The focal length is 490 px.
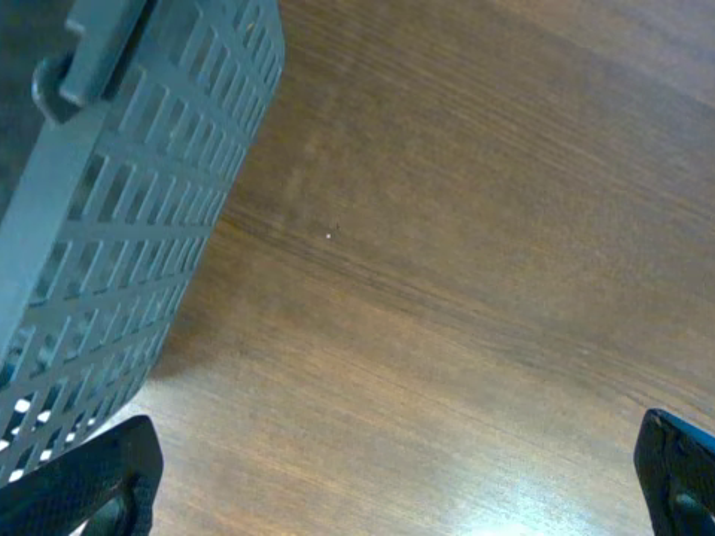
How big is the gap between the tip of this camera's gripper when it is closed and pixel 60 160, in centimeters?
15.6

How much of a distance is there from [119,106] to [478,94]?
30.7cm

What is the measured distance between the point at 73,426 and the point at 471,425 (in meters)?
0.30

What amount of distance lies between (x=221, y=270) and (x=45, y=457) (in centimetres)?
19.0

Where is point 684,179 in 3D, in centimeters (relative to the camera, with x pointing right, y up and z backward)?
(29.0, 7.9, -40.1)

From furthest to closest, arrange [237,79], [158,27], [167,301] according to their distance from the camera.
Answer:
[167,301]
[237,79]
[158,27]

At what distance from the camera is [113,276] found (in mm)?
258

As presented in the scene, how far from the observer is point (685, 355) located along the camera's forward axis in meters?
0.40

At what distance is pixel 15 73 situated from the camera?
426mm

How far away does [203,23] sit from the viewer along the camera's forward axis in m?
0.23

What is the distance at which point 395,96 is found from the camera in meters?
0.42

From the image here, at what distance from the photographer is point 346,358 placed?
0.42 m

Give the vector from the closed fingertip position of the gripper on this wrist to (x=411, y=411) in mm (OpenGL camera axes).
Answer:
(41, -92, -327)

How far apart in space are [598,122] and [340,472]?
0.38 m

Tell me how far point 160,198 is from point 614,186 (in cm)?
35.9

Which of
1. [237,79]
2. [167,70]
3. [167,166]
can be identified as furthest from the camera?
[237,79]

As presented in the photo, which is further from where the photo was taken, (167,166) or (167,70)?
(167,166)

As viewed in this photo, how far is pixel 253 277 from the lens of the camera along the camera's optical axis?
0.43m

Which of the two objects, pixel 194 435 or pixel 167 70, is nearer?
pixel 167 70

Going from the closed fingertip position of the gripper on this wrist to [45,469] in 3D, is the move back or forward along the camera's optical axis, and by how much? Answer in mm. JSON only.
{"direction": "back", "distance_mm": 18}

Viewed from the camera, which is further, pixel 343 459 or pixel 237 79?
pixel 343 459

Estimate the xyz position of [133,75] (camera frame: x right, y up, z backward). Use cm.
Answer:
(-8.5, 7.3, -19.1)

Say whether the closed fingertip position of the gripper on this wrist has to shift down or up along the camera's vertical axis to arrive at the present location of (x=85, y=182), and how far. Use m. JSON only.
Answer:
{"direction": "up", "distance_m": 0.067}

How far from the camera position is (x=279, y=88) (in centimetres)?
42.2

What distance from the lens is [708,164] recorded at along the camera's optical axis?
399 millimetres

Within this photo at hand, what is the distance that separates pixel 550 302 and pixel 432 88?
213mm

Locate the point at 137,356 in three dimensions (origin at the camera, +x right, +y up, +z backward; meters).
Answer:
(-0.160, -0.065, -0.369)
